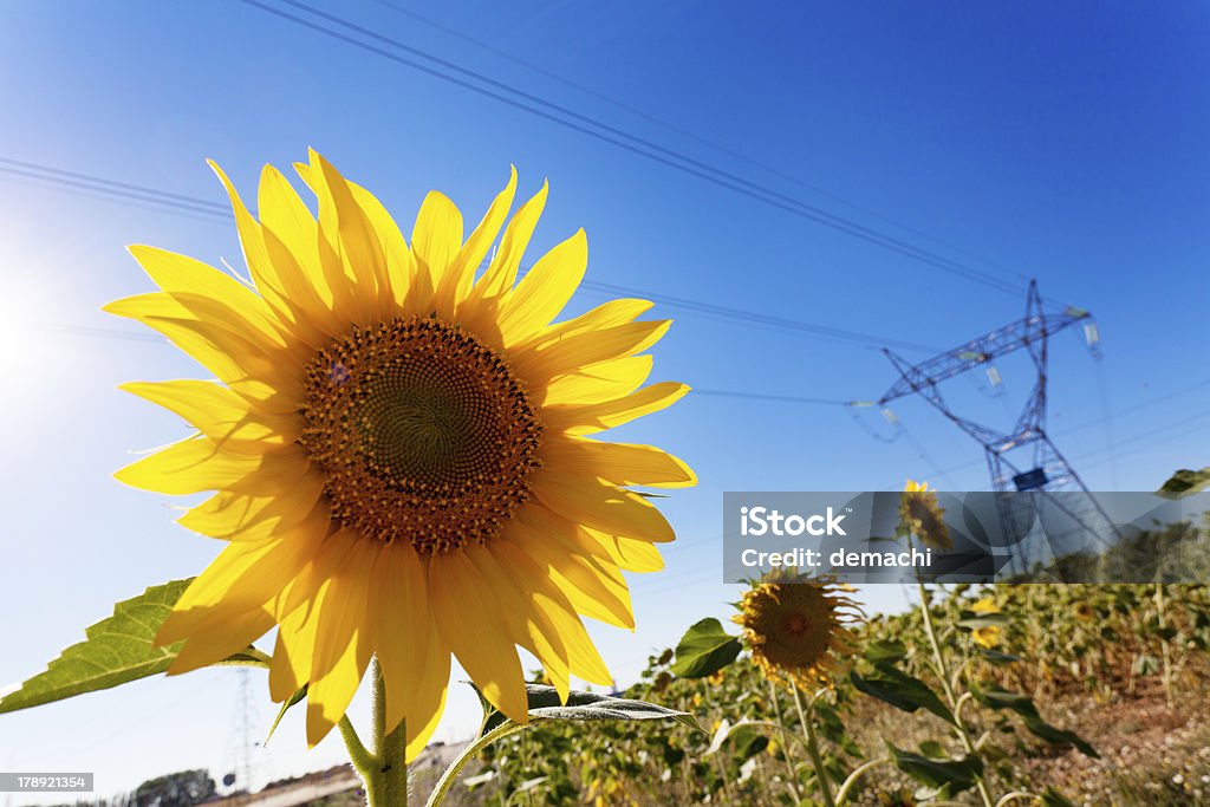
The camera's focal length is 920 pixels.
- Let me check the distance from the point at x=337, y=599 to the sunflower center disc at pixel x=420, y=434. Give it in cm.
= 8.5
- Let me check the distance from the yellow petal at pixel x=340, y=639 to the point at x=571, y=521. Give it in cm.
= 11.3
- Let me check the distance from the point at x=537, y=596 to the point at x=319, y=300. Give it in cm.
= 15.1
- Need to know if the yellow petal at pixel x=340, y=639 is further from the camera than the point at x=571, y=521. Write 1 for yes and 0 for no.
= 0
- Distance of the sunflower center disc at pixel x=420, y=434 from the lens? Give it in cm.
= 40.3
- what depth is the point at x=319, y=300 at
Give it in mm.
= 374
